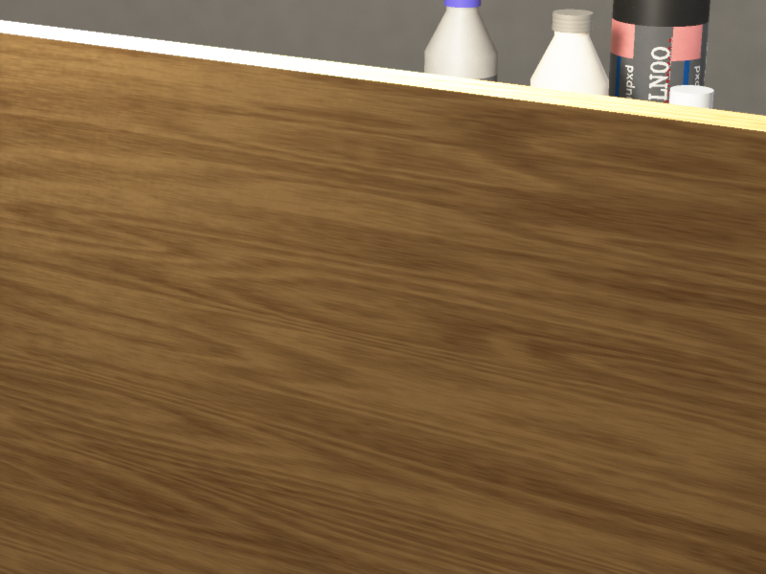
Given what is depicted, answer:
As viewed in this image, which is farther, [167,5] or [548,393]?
[167,5]

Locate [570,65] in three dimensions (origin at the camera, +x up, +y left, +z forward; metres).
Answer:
(0.164, -0.138, 1.190)

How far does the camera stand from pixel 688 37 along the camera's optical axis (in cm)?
125.3

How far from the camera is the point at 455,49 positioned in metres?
1.290

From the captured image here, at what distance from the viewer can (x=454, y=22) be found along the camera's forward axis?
129.4 cm

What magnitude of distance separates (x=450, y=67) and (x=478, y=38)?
0.032 metres

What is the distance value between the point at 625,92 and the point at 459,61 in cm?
13.4

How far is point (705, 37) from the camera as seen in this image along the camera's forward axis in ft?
4.159

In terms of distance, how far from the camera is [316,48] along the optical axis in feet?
14.611

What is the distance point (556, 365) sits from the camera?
0.521 meters

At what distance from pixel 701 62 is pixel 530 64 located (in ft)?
10.411

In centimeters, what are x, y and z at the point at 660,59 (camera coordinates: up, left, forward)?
(17.7, -21.6, 125.4)

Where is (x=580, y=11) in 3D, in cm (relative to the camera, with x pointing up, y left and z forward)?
(20.7, -14.8, 120.6)

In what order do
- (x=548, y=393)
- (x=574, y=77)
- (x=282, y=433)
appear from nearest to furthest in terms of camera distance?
(x=548, y=393) < (x=282, y=433) < (x=574, y=77)

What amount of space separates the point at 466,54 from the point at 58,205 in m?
0.718

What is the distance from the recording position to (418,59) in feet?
14.554

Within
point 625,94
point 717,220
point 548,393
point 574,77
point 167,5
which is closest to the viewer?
point 717,220

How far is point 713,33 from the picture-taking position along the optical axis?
14.226 feet

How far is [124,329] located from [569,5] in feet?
12.667

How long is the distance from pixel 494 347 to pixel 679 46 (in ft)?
2.541

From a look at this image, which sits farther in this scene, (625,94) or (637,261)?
(625,94)

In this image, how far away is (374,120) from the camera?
1.742 feet
